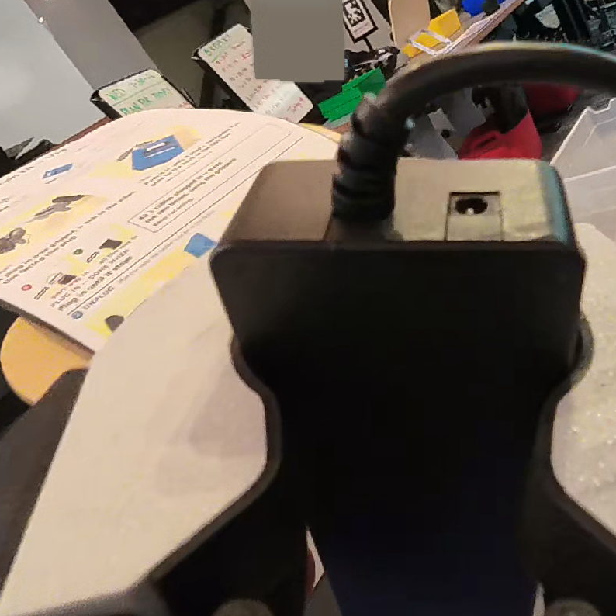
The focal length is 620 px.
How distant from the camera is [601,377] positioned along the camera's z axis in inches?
3.20

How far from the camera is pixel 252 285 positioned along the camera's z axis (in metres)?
0.082

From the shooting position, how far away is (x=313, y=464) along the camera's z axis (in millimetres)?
102

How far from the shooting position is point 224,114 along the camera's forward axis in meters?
0.610

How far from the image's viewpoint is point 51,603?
6.7cm

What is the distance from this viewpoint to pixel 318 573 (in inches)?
21.45

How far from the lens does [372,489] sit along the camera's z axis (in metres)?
0.102
